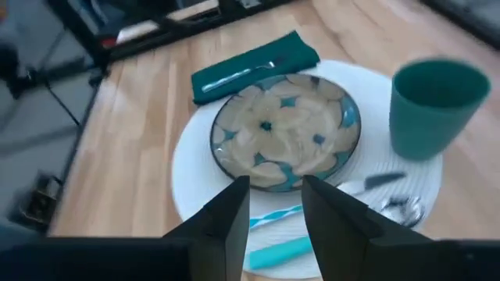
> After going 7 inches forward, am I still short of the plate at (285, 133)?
Yes.
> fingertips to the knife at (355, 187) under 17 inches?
Yes.
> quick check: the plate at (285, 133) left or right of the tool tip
Right.
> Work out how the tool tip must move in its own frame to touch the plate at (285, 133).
Right: 1.5 inches, down: 2.5 inches, forward: 10.1 inches.
